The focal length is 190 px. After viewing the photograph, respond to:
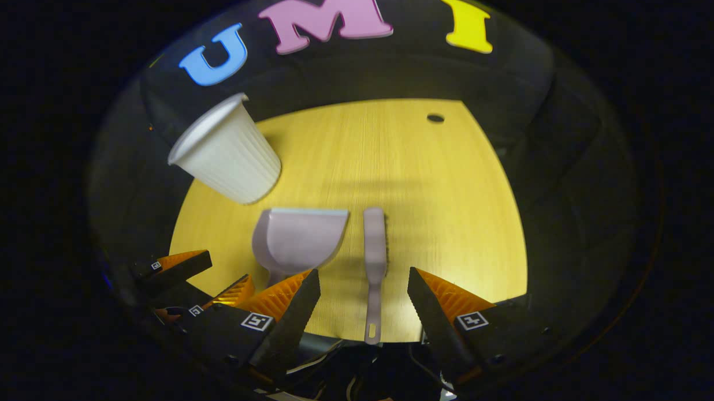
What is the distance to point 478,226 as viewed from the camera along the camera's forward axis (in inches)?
9.46

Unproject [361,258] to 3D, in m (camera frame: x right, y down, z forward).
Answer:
(0.006, 0.097, 0.259)

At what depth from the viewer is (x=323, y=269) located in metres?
0.26

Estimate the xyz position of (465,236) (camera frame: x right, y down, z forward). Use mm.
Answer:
(163, 61, 239)

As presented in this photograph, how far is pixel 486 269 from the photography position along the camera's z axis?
20.7cm

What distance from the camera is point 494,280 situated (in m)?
0.19

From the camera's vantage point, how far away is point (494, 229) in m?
0.23

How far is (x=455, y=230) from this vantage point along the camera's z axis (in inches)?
9.73

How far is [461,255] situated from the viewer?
22.7 centimetres

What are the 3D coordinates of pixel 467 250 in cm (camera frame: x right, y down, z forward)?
(16.3, 8.2, 22.9)

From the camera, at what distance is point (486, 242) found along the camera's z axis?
226mm

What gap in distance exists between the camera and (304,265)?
0.864 ft
